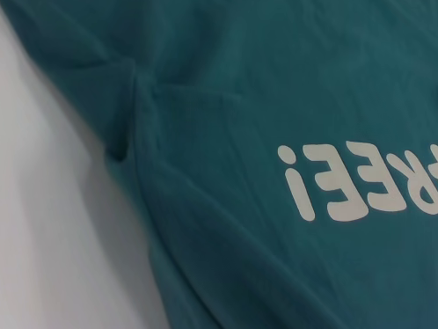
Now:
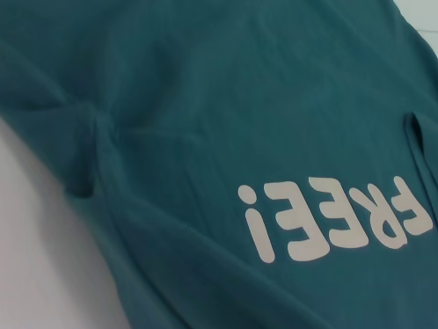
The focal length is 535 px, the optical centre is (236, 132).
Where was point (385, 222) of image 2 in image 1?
[423, 188]
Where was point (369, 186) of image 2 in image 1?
[406, 152]
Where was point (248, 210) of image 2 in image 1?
[288, 170]
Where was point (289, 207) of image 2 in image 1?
[328, 169]
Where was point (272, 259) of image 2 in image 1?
[312, 218]
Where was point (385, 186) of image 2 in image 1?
[422, 153]
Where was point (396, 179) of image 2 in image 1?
[432, 147]
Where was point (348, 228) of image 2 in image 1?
[386, 192]
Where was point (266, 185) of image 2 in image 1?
[304, 146]
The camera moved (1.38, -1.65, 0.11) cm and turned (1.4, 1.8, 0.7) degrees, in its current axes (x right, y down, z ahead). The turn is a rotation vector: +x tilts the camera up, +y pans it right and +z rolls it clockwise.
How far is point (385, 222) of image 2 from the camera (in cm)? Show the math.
Match in image 1: (423, 188)
Lens distortion: small
Without the rotation = (423, 188) rotated by (-1.4, -1.8, -0.7) degrees = (406, 198)
Disparity in y = 198 - 222 = -24 px
Pixels from centre = 198 - 132 = 66 px
Depth = (focal length * move down - pixels from centre * move ahead) / disparity = (535 * (-1.65) - 66 * 0.11) / (-24) = (-882.75 - 7.26) / (-24) = -890.01 / (-24) = 37.1 cm
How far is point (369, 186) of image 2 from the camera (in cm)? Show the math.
Match in image 1: (406, 152)
Lens distortion: small
Without the rotation = (406, 152) rotated by (-1.4, -1.8, -0.7) degrees = (388, 163)
Disparity in y = 163 - 186 = -23 px
Pixels from centre = 163 - 132 = 31 px
Depth = (focal length * move down - pixels from centre * move ahead) / disparity = (535 * (-1.65) - 31 * 0.11) / (-23) = (-882.75 - 3.41) / (-23) = -886.16 / (-23) = 38.5 cm
